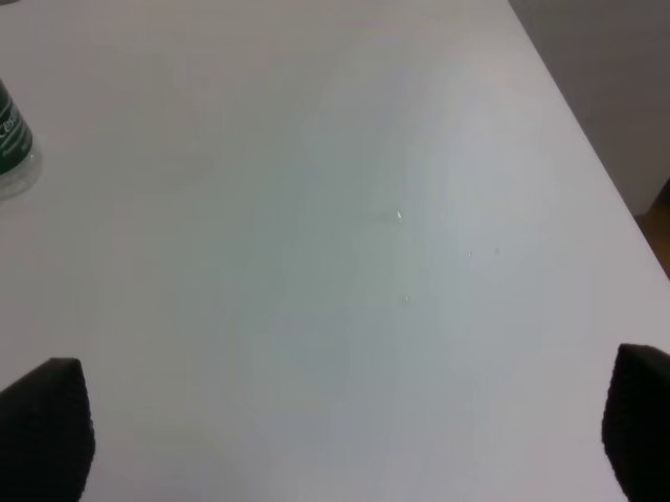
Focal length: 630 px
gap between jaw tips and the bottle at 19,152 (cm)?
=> About 41.1 cm.
